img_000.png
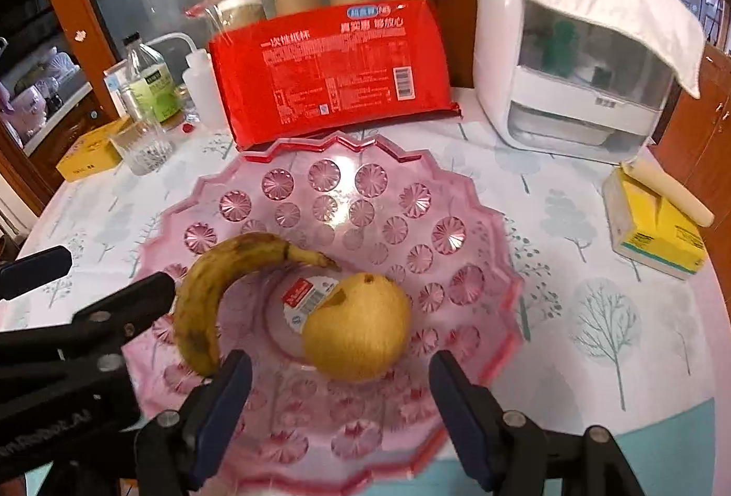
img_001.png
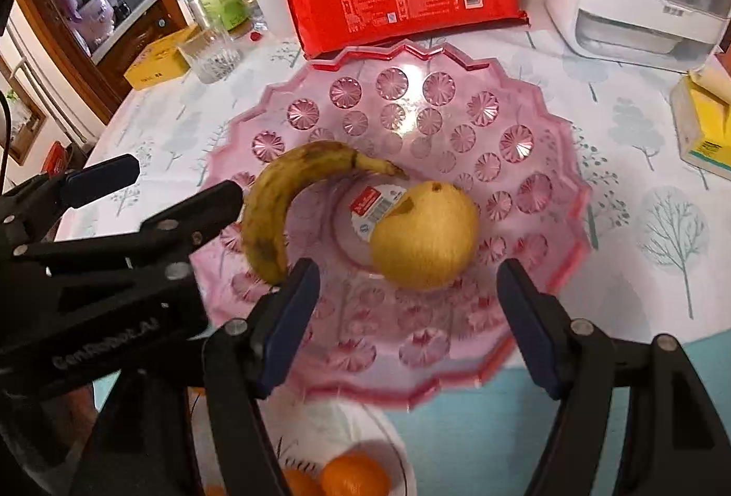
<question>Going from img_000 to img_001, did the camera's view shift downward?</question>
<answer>Yes</answer>
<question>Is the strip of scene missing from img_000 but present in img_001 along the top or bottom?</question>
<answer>Bottom</answer>
